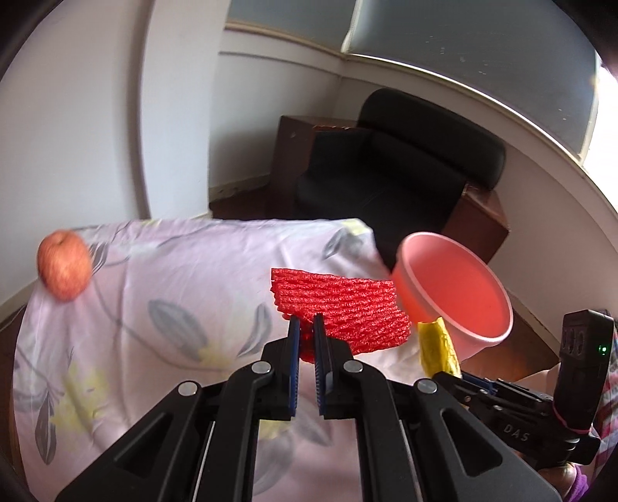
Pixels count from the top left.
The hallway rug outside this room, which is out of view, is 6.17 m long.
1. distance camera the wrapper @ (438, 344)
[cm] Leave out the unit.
17.0
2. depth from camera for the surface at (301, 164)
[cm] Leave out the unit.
86.2
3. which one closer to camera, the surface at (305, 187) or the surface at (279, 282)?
surface at (279, 282)
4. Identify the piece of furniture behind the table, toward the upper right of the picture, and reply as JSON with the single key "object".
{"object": "armchair"}
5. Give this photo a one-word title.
Tabletop
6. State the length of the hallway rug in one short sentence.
The hallway rug is 6.17 m long.
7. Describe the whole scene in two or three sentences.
A black gripper holds a red, textured, flexible item over a table covered with a pale cloth in a leaf pattern. A round reddish fruit and a pink bin-like container sit around the table, and a second black gripper at the right holds something shiny and gold. Behind the table is a black armchair with brown sides, near pale walls and a dark window area.
